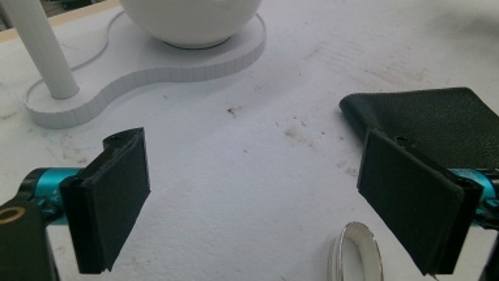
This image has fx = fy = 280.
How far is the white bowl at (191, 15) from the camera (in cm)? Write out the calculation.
True span ≈ 10.4 cm
Opposite edges: (129, 16), (251, 16)
Span in pixels = 251 − 129 = 122 px
Depth = focal length × true span / span in pixels = 280 × 10.4 / 122 = 23.9 cm
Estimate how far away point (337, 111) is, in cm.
23.4
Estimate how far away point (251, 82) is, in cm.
25.7
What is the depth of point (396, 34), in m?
0.33
